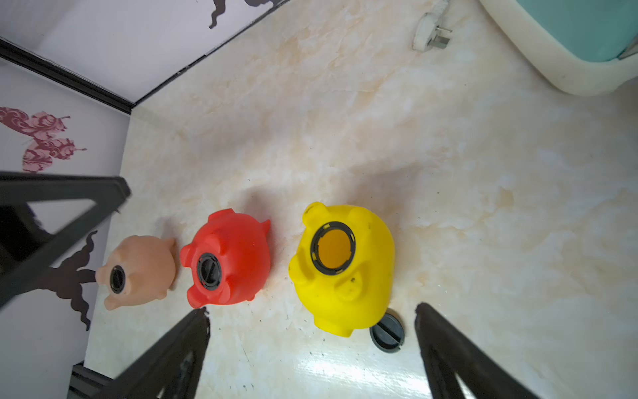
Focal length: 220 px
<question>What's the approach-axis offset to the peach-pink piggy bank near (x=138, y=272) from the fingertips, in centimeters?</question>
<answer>~22.0 cm</answer>
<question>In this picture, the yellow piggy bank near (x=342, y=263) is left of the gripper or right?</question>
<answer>right</answer>
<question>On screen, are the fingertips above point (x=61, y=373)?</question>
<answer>yes</answer>
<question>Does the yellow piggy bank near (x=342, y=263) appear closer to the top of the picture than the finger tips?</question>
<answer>yes</answer>
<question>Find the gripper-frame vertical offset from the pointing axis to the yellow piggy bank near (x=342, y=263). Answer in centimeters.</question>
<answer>6.0 cm down</answer>
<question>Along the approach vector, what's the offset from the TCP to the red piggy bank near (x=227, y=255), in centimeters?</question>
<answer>~14.4 cm</answer>
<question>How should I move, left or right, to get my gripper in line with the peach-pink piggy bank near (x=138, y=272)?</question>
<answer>left</answer>
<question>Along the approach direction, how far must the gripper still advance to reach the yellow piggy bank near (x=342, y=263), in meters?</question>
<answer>~0.095 m</answer>
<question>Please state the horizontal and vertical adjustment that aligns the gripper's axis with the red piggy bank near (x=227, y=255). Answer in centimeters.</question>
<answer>10.2 cm left, then 9.5 cm down</answer>
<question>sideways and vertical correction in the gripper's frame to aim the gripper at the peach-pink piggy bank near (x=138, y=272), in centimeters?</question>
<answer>29.8 cm left, then 19.8 cm down</answer>
